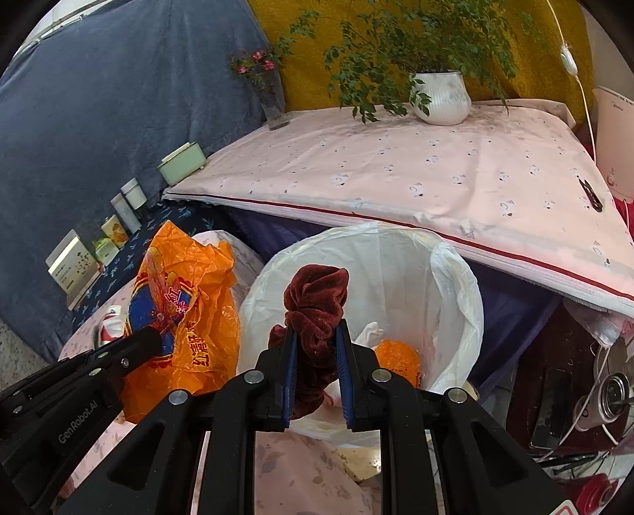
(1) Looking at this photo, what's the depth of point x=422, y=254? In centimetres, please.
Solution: 27.3
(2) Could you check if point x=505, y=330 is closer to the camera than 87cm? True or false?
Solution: True
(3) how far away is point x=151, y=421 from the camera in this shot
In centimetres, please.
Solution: 5.0
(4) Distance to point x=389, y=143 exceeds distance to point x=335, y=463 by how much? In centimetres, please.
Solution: 24.6
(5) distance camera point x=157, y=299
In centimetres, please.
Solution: 14.7
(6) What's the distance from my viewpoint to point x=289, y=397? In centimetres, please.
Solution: 7.2
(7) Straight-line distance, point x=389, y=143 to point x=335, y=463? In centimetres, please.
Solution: 56.0
